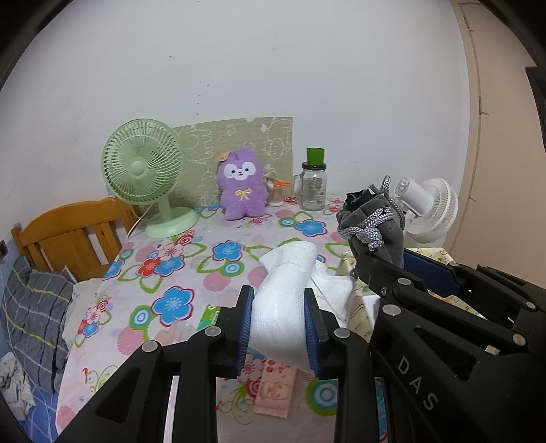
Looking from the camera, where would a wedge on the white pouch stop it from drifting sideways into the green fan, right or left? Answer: Left.
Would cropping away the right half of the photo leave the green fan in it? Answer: Yes.
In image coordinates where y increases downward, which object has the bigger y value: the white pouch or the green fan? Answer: The white pouch.
